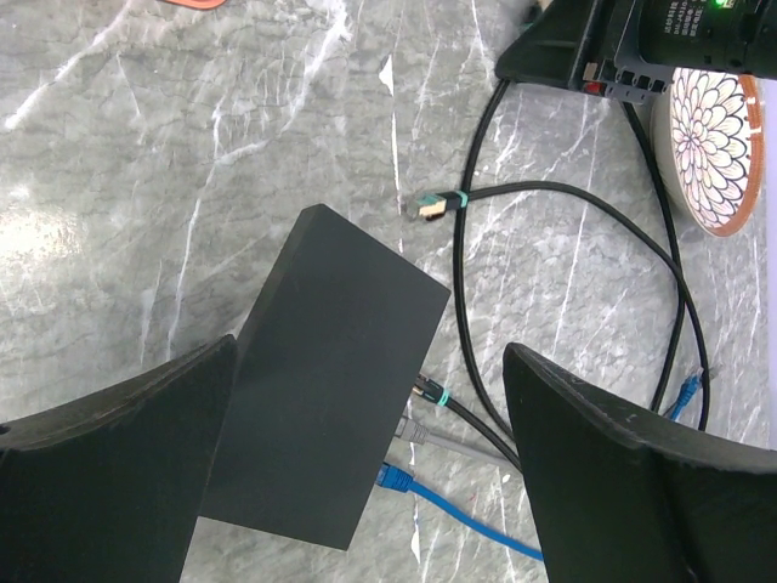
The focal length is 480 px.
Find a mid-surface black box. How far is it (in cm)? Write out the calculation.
Pixel: (338, 333)
Opposite edges: (258, 528), (375, 240)
Span in pixels = √((375 − 258)² + (528 − 240)²) = 311 px
Actual span ≈ 15.7 cm
Distance = focal length × actual span ÷ span in pixels = 480 × 15.7 ÷ 311 = 24.2 cm
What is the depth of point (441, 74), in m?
0.317
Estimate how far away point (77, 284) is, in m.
0.207
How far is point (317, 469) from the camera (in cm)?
24.4
